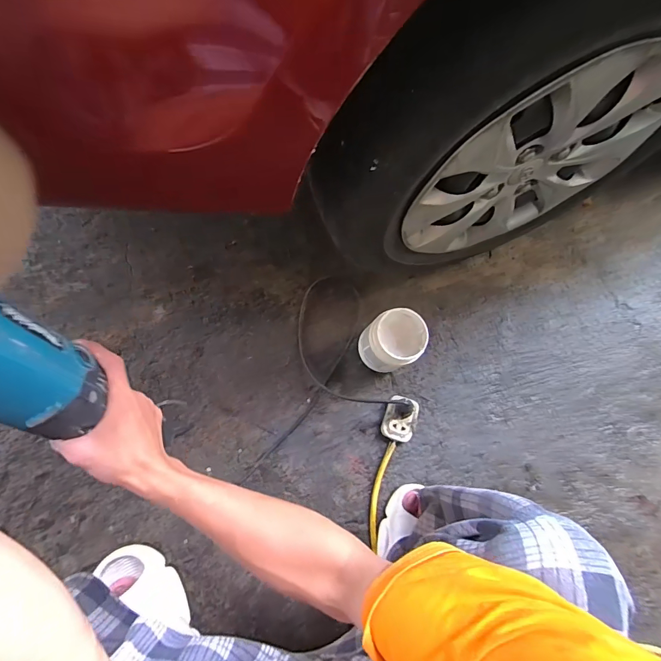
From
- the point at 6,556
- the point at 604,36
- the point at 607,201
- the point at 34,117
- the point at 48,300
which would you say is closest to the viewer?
the point at 6,556

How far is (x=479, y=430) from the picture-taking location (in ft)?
2.41

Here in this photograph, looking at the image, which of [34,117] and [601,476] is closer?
[34,117]

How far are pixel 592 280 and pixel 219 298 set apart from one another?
32.41 inches

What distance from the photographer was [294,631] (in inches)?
23.73

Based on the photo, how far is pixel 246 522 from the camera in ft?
1.24

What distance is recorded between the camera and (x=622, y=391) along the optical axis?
791 millimetres

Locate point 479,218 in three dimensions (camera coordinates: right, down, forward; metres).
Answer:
(0.247, -0.185, 0.619)

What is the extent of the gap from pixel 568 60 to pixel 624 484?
2.504ft

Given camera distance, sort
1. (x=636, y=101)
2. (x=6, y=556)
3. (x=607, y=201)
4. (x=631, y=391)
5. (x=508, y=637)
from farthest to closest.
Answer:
(x=607, y=201)
(x=631, y=391)
(x=636, y=101)
(x=6, y=556)
(x=508, y=637)

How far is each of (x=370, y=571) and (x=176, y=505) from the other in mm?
198

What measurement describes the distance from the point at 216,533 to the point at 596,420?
76.5 cm

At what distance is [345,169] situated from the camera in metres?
0.44

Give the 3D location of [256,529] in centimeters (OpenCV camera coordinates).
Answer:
(-7.4, 19.9, 37.7)

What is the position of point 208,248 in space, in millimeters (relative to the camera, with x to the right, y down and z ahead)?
(-243, -164, 747)

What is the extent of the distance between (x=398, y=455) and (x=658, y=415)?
22.32 inches

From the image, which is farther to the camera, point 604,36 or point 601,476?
point 601,476

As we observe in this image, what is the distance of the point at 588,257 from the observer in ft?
2.81

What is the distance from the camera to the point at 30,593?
0.27 m

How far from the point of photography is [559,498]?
0.71 m

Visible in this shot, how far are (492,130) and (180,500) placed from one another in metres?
0.50

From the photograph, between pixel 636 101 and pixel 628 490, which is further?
pixel 628 490

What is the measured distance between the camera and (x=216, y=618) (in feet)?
1.99
